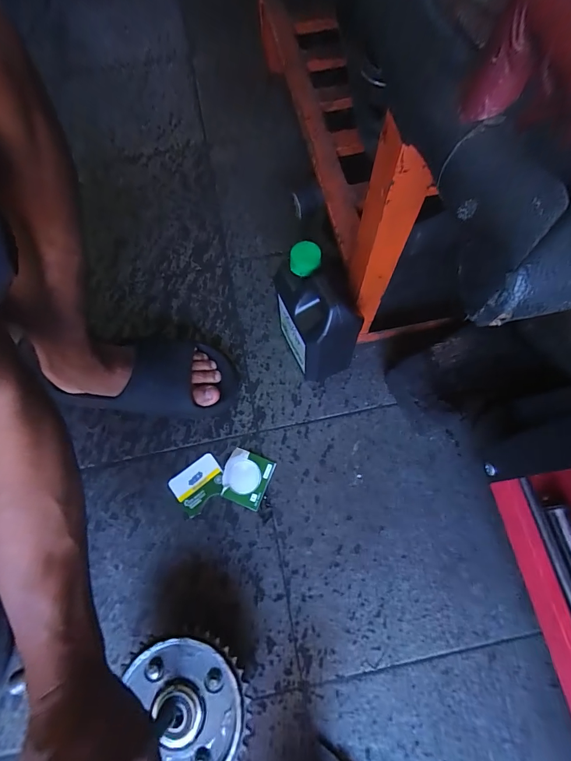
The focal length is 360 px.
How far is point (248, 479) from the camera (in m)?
0.484
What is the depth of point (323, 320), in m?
0.433
